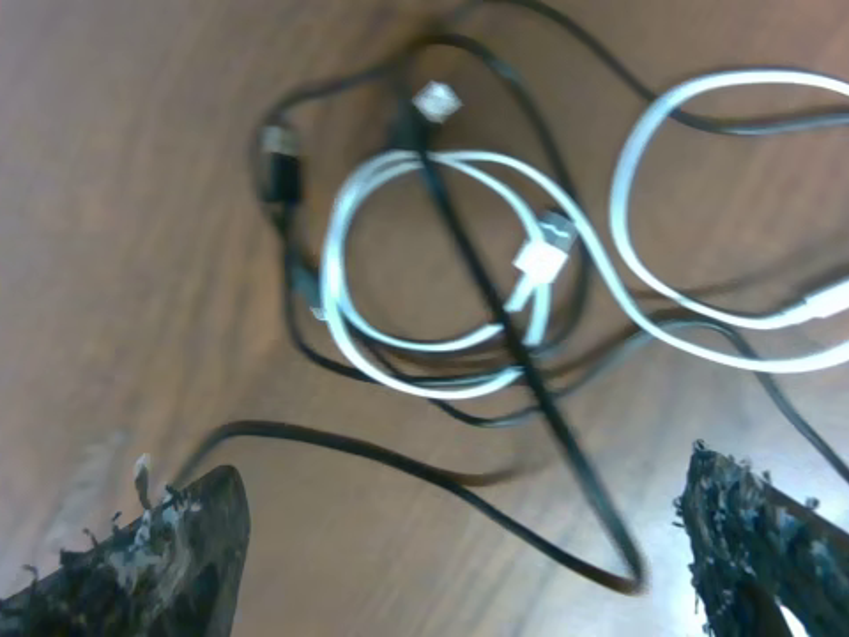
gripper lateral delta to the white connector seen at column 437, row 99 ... Left 0.6 centimeters.
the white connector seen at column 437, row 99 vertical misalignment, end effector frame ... Up 5.4 centimeters.
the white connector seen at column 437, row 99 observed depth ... 23.8 centimeters.
